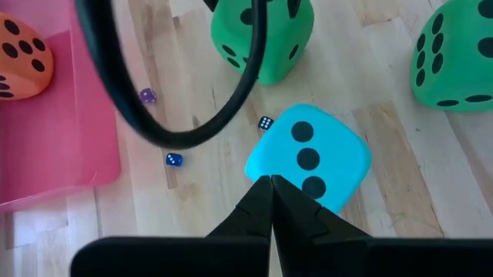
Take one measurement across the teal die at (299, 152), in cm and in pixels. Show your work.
Physical size ≈ 7.8 cm
Opposite edges: (266, 132), (356, 188)
Size in pixels = √((356 - 266)² + (188 - 132)²) = 106 px
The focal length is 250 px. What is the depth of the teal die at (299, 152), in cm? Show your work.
Distance from the camera = focal length · physical size / size in pixels = 250 · 7.8 / 106 = 18.4 cm
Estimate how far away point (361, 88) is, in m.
0.27
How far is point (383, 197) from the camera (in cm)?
24.5
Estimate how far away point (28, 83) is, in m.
0.31
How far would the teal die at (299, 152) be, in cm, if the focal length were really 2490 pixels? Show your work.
Distance from the camera = focal length · physical size / size in pixels = 2490 · 7.8 / 106 = 183.2 cm
